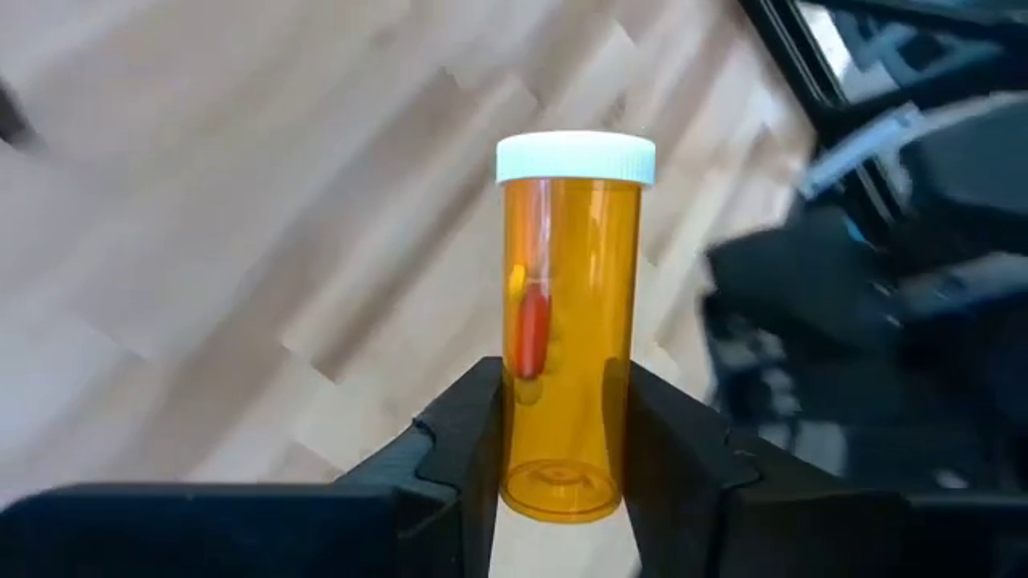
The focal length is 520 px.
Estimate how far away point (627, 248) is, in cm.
8.8
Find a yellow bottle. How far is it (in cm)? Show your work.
Position in the image: (572, 174)
Opposite edges: (575, 132), (575, 521)
Span in the image = 521 − 132 = 389 px
Physical span ≈ 6.4 cm
Distance from the camera = focal length × physical span / span in the image = 520 × 6.4 / 389 = 8.6 cm
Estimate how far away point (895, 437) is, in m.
0.16
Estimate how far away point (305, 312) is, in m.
0.32
